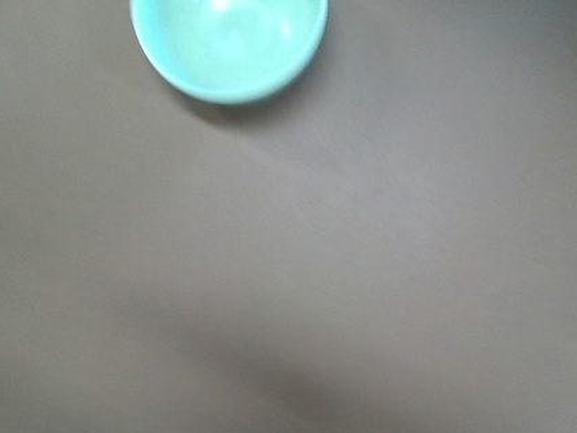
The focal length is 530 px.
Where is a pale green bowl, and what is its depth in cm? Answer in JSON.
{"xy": [228, 17], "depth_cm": 40.4}
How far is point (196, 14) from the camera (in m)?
0.402
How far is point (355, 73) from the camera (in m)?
0.410
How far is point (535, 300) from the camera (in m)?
0.414
